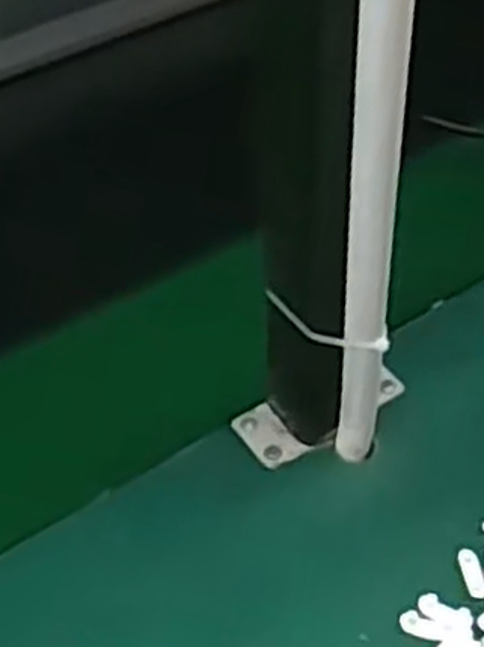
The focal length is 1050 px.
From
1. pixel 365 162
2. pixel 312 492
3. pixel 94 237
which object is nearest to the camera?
pixel 365 162

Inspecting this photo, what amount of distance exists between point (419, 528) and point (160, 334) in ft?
0.733

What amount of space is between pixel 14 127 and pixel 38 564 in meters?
1.003

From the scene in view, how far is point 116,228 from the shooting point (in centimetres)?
154.1

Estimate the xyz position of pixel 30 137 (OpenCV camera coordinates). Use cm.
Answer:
(-29.0, -25.4, 146.6)

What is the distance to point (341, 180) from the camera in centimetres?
46.4

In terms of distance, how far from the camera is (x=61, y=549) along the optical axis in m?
0.565

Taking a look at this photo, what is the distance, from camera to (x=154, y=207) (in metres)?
1.533

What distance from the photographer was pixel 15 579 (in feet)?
1.819

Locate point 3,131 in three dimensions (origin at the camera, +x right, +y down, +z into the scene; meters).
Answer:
(-0.326, -0.261, 1.459)

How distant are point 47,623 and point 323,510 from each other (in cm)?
15.7

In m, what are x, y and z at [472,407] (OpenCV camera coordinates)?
(0.137, 0.050, 0.614)

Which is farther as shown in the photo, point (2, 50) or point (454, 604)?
point (2, 50)

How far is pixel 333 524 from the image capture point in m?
0.563

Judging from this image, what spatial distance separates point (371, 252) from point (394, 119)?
0.243ft

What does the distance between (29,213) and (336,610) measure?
1.082 meters

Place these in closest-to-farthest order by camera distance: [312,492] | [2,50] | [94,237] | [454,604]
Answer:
1. [454,604]
2. [312,492]
3. [2,50]
4. [94,237]

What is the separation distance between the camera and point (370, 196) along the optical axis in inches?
18.30

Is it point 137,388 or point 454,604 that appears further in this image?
point 137,388

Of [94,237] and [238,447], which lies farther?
[94,237]

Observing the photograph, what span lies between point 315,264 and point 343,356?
0.067m

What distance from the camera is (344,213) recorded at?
0.477m

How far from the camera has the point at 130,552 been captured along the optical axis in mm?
558
